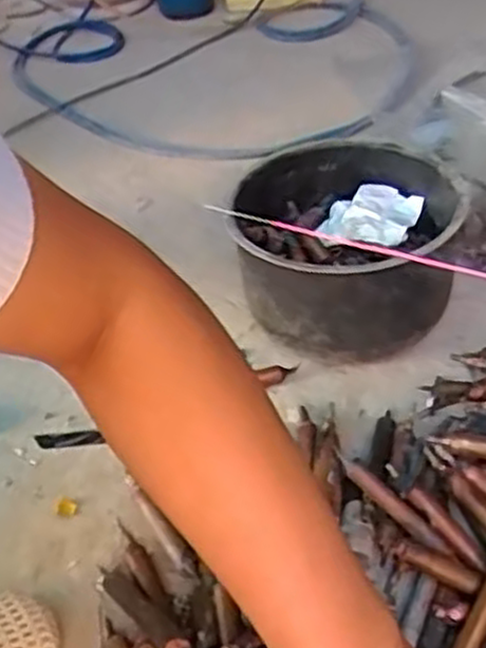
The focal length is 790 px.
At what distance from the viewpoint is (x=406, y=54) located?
1225mm

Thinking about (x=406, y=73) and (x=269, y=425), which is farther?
(x=406, y=73)

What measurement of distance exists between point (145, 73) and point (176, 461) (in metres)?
1.122

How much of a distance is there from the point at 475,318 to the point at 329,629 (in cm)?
54.8

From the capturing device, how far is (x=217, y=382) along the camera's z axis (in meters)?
0.352

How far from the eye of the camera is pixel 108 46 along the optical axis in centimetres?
136.7

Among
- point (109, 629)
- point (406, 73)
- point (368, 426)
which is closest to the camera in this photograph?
point (109, 629)

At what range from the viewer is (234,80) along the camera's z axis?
1308 millimetres

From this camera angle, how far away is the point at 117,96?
4.337ft

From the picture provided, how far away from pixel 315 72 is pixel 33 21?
1.939 ft

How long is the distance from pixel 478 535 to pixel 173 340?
38.3 cm

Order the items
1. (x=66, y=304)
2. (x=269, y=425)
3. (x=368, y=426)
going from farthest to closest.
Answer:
(x=368, y=426), (x=269, y=425), (x=66, y=304)

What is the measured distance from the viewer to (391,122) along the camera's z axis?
3.640ft

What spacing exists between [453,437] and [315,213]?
312mm

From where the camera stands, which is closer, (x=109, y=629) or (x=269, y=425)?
(x=269, y=425)

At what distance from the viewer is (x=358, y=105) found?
112.0 cm

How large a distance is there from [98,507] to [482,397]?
1.165ft

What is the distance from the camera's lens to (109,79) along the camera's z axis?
1.339 meters

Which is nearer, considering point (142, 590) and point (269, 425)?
point (269, 425)

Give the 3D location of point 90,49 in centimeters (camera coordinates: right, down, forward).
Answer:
(-26.5, -47.8, 137.3)

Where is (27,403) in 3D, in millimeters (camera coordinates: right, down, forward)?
(-209, 77, 777)

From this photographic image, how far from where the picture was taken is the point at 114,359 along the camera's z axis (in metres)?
0.345

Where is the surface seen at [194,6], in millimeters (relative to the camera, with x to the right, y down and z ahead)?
(-91, -602, 1492)
